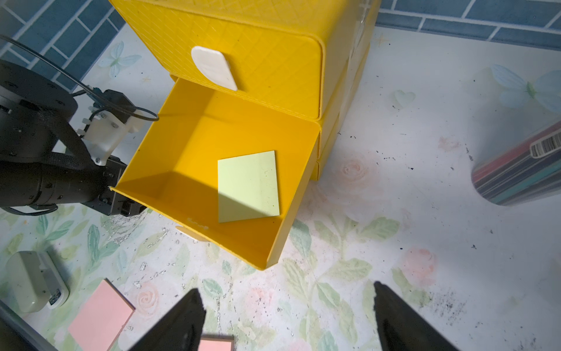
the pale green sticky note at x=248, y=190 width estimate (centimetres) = 7.6
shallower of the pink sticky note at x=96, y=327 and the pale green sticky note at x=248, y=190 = pale green sticky note
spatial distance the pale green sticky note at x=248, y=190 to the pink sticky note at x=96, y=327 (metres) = 0.312
